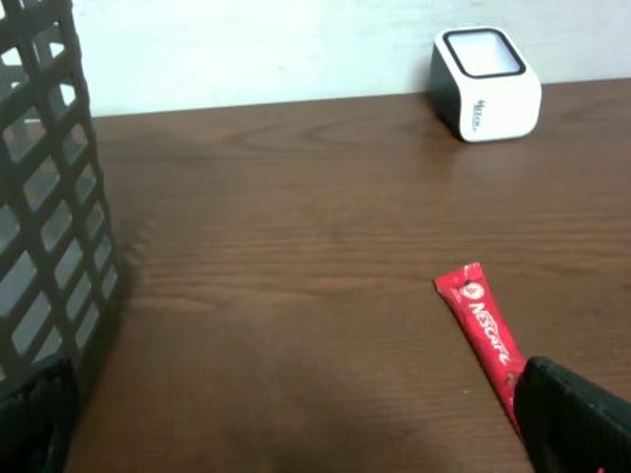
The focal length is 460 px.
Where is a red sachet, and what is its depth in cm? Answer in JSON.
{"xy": [462, 286], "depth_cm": 31.4}
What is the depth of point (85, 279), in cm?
24.5
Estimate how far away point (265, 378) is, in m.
0.276
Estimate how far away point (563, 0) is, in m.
0.550
